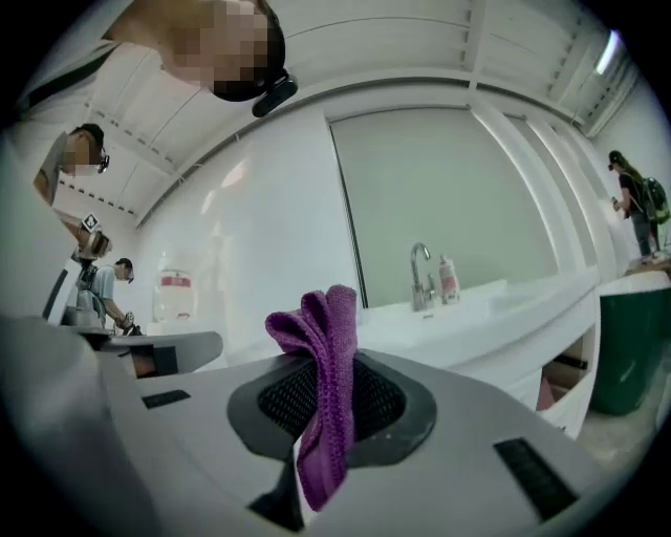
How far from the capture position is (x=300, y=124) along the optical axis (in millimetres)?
1095

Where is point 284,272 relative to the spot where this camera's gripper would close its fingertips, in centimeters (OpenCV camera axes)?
(-27.9, -4.1, 74.0)

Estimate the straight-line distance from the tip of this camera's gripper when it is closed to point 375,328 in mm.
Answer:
512

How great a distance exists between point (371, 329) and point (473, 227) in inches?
35.41

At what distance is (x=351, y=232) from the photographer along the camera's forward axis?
906 millimetres

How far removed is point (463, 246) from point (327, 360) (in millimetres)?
1054

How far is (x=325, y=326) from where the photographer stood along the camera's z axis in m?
0.093

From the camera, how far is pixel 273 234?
0.913m

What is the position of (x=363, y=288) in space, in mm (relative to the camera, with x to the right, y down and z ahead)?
(149, 108, 887)

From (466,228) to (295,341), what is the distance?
44.38 inches

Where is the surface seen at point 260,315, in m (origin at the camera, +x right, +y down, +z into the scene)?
(-0.431, 0.256, 0.831)

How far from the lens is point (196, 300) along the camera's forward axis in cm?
89.3

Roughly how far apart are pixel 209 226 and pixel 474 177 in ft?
6.867

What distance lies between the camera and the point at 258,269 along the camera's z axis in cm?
89.2

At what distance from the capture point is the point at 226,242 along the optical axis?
1.000m

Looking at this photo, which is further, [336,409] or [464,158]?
[464,158]

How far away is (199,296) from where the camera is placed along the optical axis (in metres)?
0.925

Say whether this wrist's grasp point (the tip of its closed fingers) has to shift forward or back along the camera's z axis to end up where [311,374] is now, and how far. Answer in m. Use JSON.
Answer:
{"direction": "back", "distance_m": 0.026}

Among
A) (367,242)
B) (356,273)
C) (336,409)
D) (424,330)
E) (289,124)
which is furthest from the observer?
(289,124)

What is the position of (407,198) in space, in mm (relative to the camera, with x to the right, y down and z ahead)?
(451, -457, 920)

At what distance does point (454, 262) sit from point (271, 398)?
3.360 feet

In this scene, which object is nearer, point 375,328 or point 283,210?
point 375,328

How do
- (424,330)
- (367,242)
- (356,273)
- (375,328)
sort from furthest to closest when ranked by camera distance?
(367,242) > (356,273) > (375,328) > (424,330)

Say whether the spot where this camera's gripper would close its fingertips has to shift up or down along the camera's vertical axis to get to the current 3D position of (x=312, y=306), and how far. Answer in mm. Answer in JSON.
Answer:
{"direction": "up", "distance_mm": 30}

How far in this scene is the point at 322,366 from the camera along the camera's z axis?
8.1 cm

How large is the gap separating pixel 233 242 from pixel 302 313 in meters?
1.152

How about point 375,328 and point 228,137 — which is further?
point 228,137
